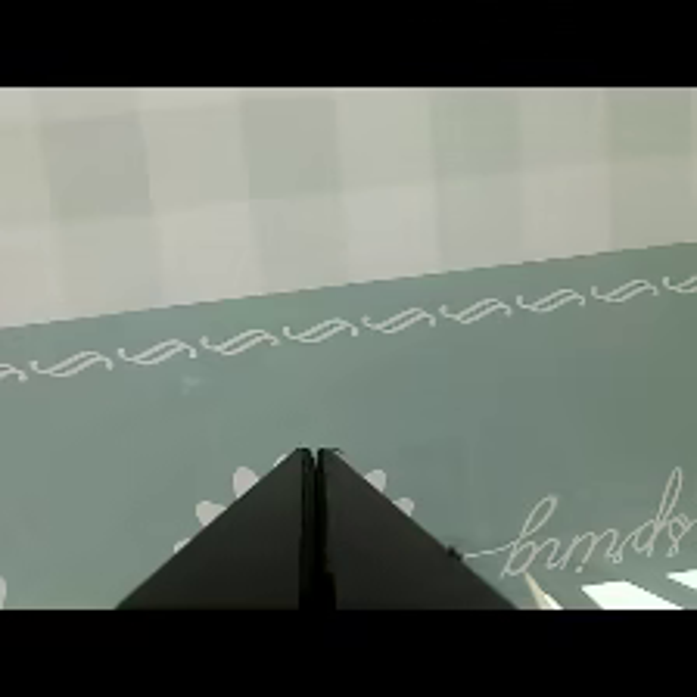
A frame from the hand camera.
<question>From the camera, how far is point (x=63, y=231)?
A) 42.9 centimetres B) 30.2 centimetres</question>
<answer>B</answer>
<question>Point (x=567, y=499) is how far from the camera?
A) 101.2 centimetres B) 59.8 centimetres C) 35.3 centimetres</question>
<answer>C</answer>
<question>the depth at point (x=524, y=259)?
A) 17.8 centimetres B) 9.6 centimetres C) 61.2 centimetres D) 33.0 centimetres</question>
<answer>D</answer>
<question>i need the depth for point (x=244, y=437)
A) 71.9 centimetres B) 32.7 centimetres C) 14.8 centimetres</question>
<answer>B</answer>
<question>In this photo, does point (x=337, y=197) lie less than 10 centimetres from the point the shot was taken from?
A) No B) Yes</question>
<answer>A</answer>
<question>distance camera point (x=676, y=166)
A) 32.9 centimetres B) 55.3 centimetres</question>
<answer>A</answer>
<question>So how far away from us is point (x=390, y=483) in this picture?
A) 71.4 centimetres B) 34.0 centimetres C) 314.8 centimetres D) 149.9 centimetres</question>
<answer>B</answer>
